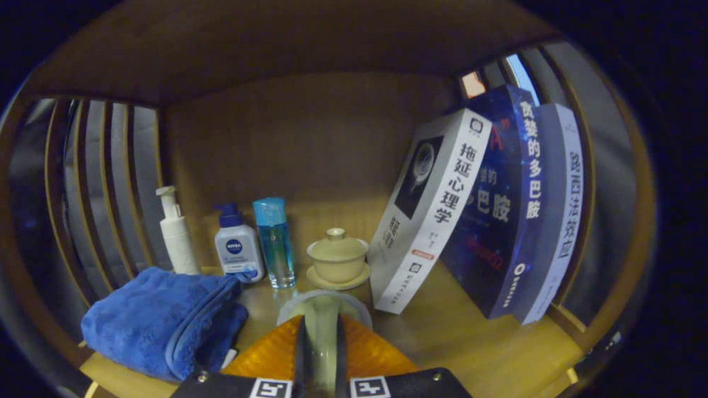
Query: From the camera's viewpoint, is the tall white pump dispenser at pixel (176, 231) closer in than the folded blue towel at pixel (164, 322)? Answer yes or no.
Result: No
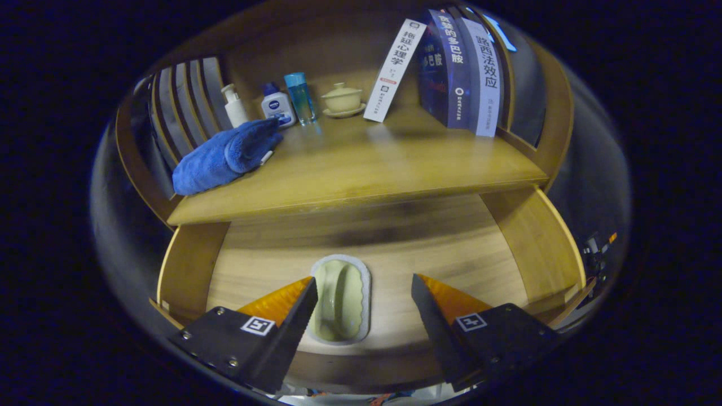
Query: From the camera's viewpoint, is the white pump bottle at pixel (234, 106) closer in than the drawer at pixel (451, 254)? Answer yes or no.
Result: No
